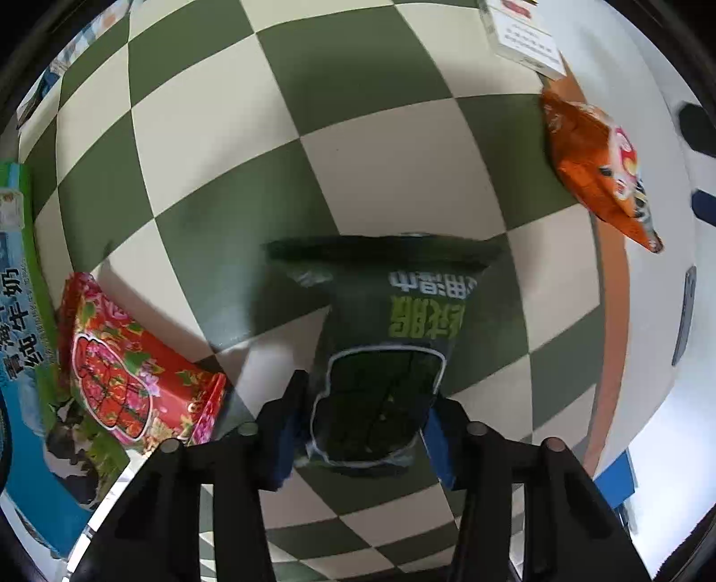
- What distance is point [338, 134] from the camera at? A rough figure will do.
- 8 centimetres.
- Give me the range from the camera to the spot at [381, 345]. A rough figure will do.
- 8 centimetres.
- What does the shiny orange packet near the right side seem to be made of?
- It seems to be made of thin, shiny plastic film.
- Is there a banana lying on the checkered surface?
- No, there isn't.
- What distance separates point [266, 349] from the camera? A rough figure will do.
- 10 centimetres.
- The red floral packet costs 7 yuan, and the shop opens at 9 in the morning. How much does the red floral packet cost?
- The red floral packet costs 7 yuan.
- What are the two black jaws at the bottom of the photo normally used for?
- Gripping and picking up objects.
- How far does the camera sit from the green-and-cream checkered mat at [251, 148]? A rough figure will do.
- 8 centimetres.
